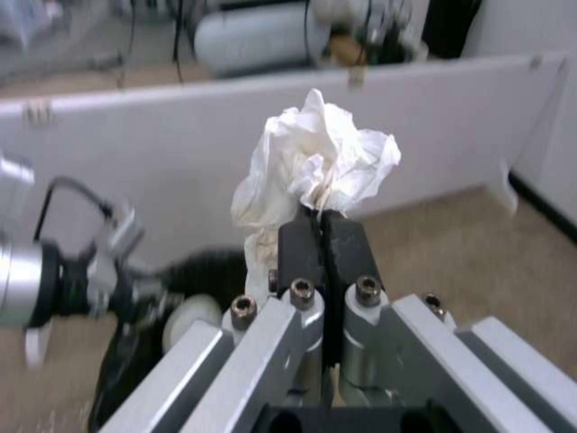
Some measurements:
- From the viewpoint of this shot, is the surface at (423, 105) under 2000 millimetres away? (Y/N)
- Y
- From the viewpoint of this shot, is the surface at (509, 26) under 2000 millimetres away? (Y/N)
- Y
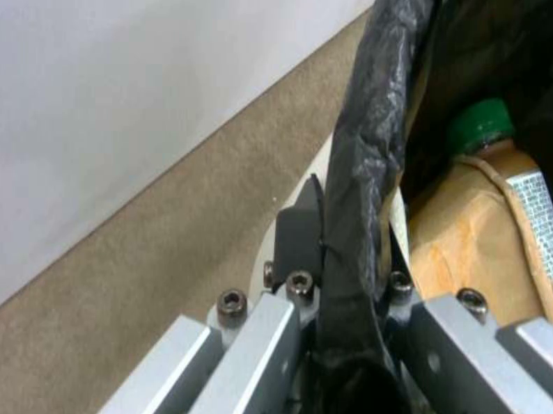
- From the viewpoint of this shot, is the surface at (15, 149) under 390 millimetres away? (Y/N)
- Y
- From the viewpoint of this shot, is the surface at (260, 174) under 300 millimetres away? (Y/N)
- N
